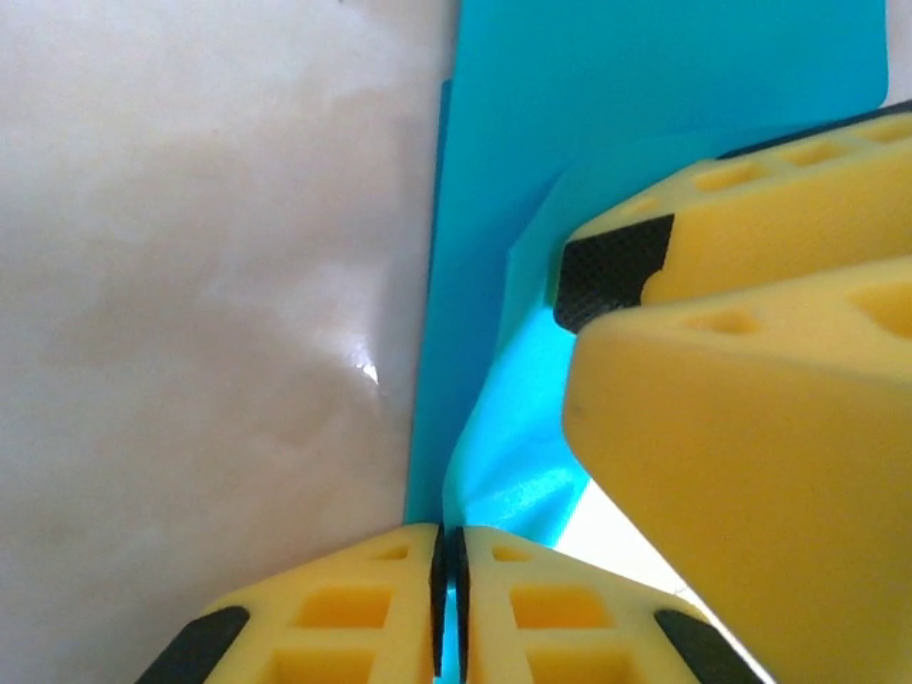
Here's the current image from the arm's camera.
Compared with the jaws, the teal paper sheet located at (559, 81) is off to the right.
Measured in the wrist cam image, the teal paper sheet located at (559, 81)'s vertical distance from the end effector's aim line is 7 centimetres up.
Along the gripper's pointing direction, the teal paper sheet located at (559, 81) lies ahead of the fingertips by 2 centimetres.
